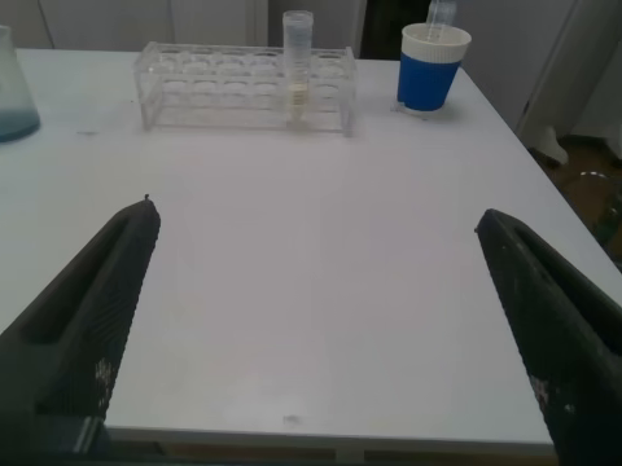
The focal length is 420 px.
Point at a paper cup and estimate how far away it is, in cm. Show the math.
Location: (432, 60)
Edges: (400, 67), (456, 72)
Apparent size = sqrt((456 - 400)**2 + (72 - 67)**2) = 56 px
Physical size ~ 6.4 cm
Depth = focal length * physical size / apparent size = 420 * 6.4 / 56 = 48.0 cm
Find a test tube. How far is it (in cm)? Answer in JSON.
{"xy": [293, 39], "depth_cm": 43.6}
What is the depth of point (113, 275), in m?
0.09
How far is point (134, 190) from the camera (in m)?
0.39
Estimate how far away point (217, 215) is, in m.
0.37
